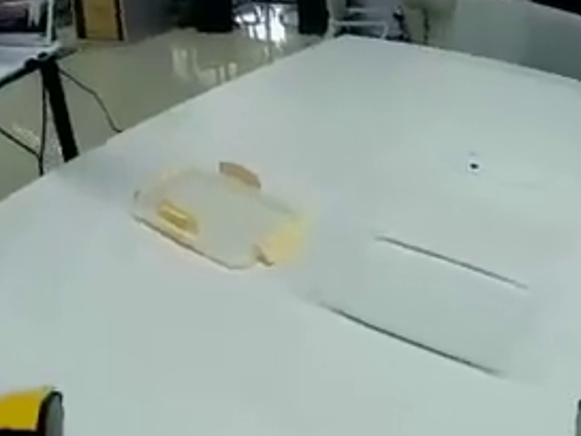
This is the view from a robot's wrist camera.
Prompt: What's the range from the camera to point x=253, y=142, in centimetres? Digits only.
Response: 61.8

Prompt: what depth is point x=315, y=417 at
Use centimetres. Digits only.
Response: 28.0

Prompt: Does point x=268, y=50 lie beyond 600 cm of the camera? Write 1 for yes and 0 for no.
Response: 0

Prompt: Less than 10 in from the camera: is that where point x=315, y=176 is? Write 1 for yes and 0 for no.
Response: 0

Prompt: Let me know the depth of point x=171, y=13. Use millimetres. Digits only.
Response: 4602

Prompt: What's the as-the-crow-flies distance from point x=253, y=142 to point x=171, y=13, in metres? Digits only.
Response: 4.734

